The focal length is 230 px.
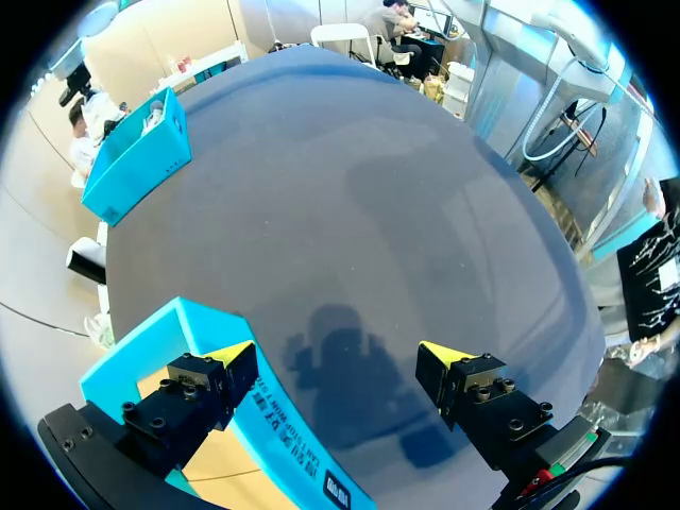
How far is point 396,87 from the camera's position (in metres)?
0.498

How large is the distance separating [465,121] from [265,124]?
82.1cm

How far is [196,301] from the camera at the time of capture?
303mm

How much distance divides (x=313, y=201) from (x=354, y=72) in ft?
1.808

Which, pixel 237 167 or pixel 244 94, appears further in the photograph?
pixel 244 94

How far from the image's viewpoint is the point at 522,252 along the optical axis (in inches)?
12.46

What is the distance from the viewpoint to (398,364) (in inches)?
10.53

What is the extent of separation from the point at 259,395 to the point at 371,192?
1.089 feet

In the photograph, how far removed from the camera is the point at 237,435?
0.121 m

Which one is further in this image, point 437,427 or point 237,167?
point 237,167

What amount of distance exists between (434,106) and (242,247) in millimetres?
583

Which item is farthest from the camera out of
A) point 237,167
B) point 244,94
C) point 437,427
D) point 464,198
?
point 244,94

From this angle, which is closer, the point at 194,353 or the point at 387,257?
the point at 194,353

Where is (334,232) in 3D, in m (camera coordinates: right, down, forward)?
(-0.006, -0.042, 0.336)

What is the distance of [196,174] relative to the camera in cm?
39.8

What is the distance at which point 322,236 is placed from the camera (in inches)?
13.15

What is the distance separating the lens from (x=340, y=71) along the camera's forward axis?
54.4 centimetres

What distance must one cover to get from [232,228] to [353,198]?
208 mm

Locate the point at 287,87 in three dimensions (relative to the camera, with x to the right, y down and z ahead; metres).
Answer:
(-0.151, -0.514, 0.513)

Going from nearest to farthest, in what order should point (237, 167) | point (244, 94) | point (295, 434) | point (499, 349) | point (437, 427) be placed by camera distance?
1. point (295, 434)
2. point (437, 427)
3. point (499, 349)
4. point (237, 167)
5. point (244, 94)

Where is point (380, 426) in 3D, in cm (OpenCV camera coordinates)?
(5.7, 22.3, 23.7)

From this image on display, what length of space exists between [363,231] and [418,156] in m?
0.207

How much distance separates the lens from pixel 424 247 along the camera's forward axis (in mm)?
325
